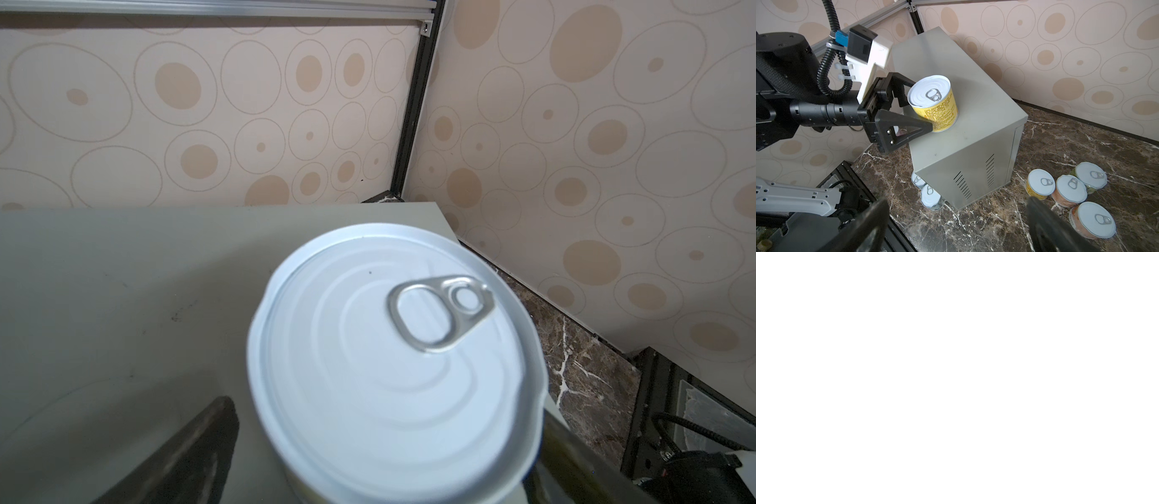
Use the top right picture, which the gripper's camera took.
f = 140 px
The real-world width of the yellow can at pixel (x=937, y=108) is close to 6 cm.
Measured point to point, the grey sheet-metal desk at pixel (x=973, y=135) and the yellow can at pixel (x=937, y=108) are 7 cm apart.
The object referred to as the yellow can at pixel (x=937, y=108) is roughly 9 cm long.
